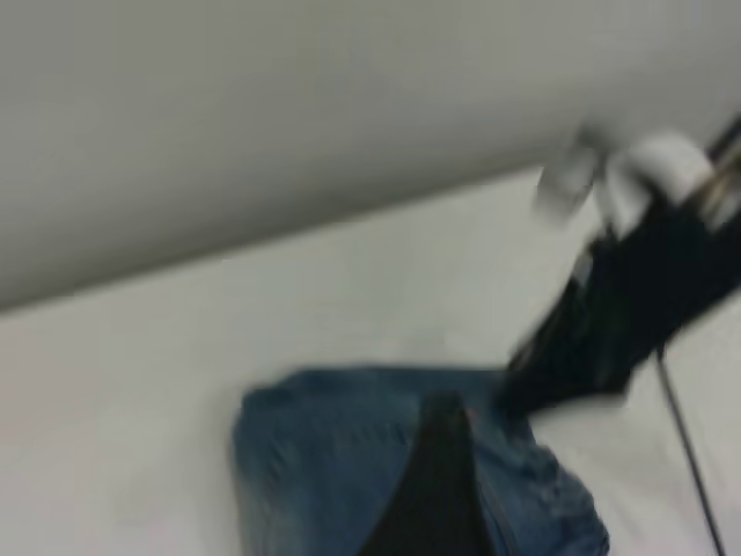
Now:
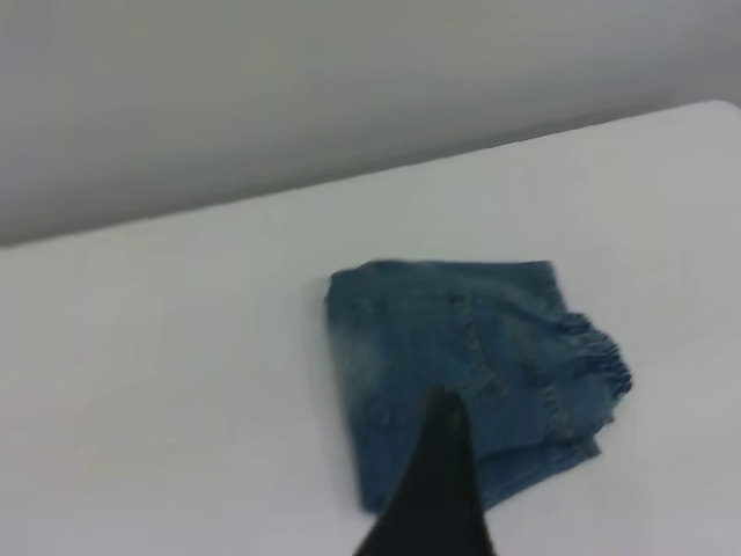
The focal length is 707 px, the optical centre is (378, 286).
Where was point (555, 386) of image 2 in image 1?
out of view
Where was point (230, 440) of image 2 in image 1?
out of view
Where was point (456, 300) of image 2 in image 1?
[406, 439]
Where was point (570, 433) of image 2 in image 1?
out of view
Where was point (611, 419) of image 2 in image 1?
out of view
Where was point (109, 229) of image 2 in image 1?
out of view
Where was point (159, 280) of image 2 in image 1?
out of view
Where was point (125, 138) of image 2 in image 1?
out of view
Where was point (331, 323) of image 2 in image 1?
[240, 471]
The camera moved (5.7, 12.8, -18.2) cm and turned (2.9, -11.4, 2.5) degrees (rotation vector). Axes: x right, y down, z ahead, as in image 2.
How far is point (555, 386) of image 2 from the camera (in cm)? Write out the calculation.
Match in image 1: out of view, so can't triangulate
Estimated depth ~ 66.6 cm
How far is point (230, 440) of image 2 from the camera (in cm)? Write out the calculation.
Match in image 1: out of view, so can't triangulate
Estimated depth ~ 64.5 cm
